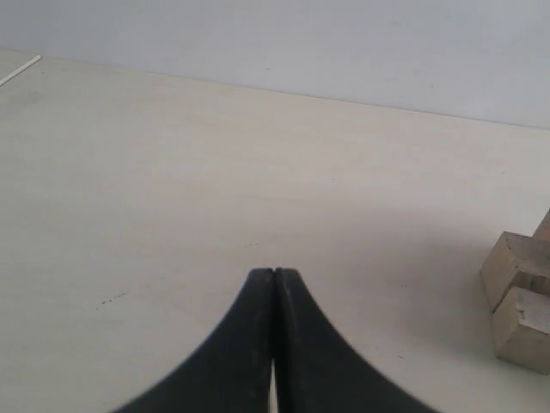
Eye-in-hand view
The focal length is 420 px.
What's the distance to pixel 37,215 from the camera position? About 38.5 cm.
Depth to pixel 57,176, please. It's about 43.4 cm away.
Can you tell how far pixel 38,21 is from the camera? The depth is 64.7 cm.
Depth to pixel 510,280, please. Close to 33.2 cm.
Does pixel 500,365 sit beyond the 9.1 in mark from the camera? Yes
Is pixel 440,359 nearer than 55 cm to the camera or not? Yes
